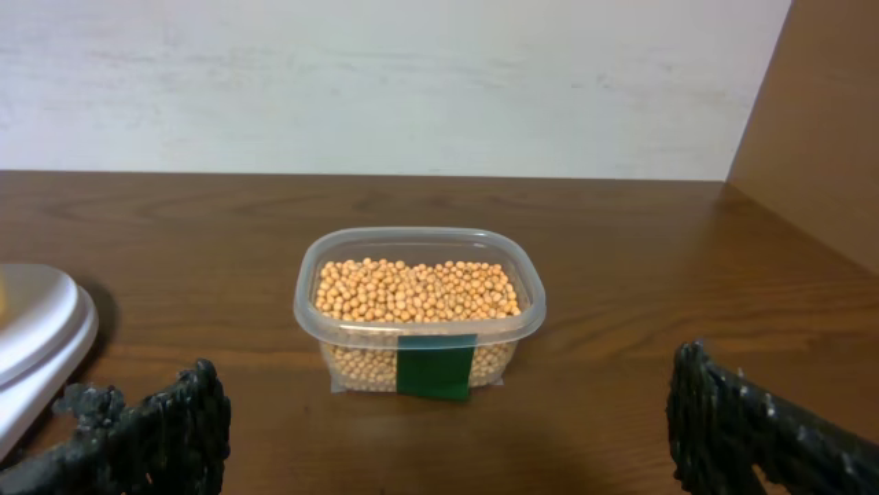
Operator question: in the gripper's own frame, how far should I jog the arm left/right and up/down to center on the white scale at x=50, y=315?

left: 25.4 centimetres / down: 9.1 centimetres

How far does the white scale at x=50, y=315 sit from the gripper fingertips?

about 31.9 centimetres

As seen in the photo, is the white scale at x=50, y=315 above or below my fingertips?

above

